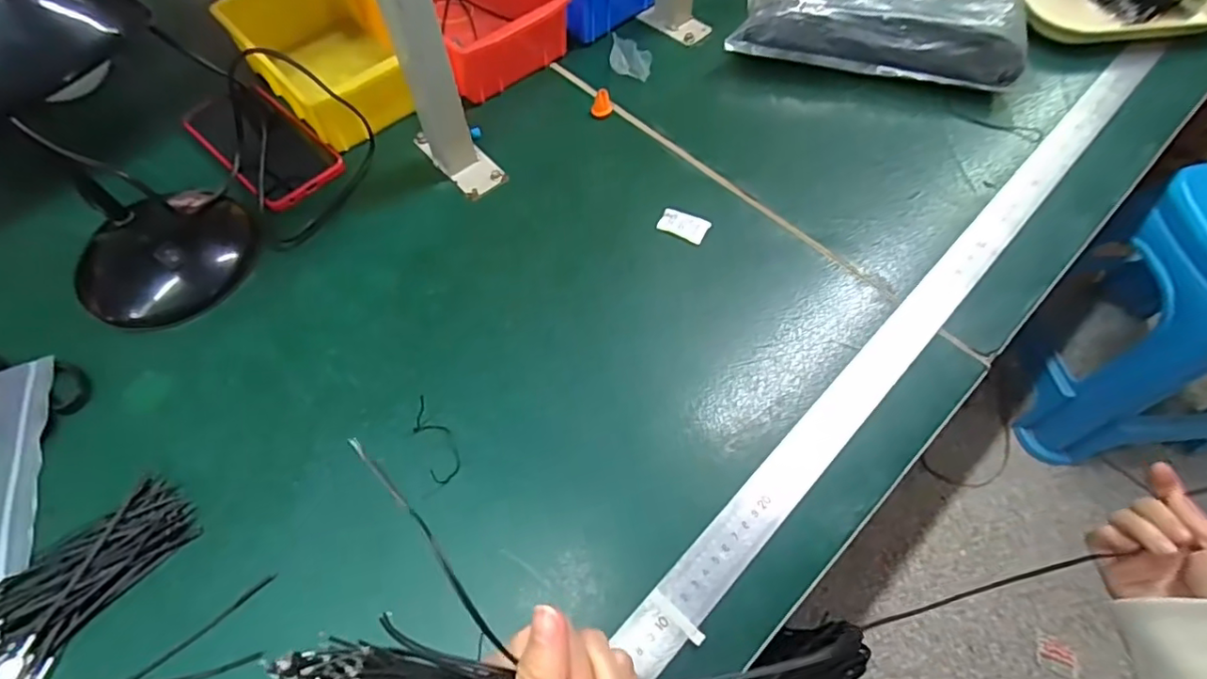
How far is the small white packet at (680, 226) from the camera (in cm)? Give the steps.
Edges: (661, 216), (706, 234)
True span: about 4.1 cm
Span in the image = sqrt((706 - 661)^2 + (234 - 216)^2) = 48 px
Focal length: about 590 px
Depth = focal length * true span / span in the image = 590 * 4.1 / 48 = 50.4 cm
